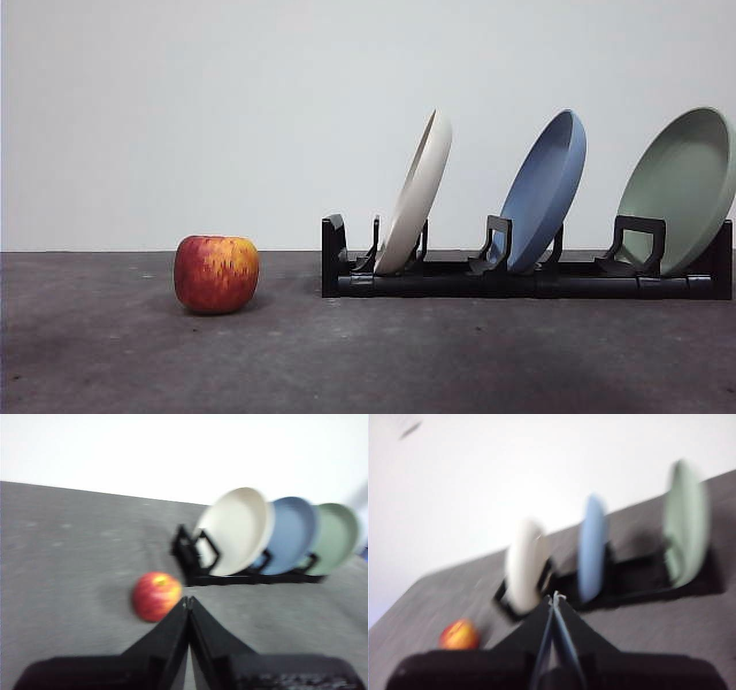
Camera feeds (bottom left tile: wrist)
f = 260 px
- find the forward offset of the apple located at <156, 596> from the fingertips along the approach axis
Round it. Don't use digits.
- nine inches
- From the wrist camera, does the apple located at <156, 596> show up left or right of the gripper?
- left
